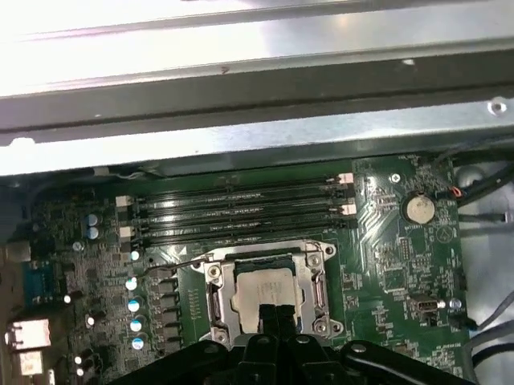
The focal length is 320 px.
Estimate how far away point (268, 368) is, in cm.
9.2
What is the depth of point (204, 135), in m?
0.076
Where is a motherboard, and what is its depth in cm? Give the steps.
Pixel: (132, 257)
Endpoints: (23, 273), (461, 264)
Apparent size = √((461 - 23)² + (273 - 264)²) = 438 px
Physical size ≈ 30.6 cm
Depth = focal length × physical size / apparent size = 320 × 30.6 / 438 = 22.4 cm
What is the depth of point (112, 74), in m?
0.250
